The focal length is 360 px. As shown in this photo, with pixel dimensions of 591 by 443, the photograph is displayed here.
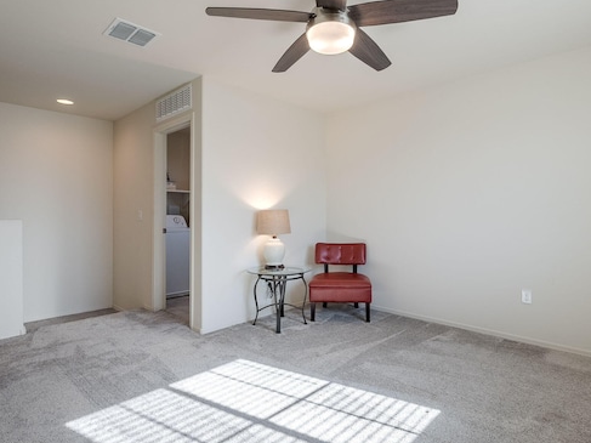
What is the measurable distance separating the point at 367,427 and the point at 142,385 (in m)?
1.52

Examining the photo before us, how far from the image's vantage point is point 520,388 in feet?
7.24

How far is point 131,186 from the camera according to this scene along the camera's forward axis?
4656 mm

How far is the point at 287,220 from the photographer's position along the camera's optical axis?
3786 millimetres

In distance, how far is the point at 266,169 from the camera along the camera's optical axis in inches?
157

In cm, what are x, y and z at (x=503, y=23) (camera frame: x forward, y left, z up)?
(231, -144, 137)

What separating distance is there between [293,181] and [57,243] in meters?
3.04

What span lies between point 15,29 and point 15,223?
178 centimetres

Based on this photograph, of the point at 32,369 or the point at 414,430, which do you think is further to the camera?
the point at 32,369

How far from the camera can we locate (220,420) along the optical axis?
2.05 m

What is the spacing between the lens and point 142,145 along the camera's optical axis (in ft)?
14.5

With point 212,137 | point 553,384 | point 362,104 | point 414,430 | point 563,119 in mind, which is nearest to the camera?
point 414,430

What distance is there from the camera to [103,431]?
6.53ft

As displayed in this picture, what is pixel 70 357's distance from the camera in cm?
301

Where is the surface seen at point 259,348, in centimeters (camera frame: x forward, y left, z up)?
(307, 29, -107)

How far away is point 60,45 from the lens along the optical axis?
2.82m

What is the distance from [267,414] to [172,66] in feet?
9.32

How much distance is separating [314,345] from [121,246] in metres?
3.10

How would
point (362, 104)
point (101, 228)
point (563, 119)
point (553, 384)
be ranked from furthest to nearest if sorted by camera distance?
point (101, 228) → point (362, 104) → point (563, 119) → point (553, 384)

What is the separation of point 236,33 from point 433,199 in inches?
94.3

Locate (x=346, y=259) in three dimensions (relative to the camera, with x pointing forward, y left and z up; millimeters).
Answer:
(4131, -610, -438)

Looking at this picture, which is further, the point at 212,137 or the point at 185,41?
the point at 212,137

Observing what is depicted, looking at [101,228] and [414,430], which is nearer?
[414,430]
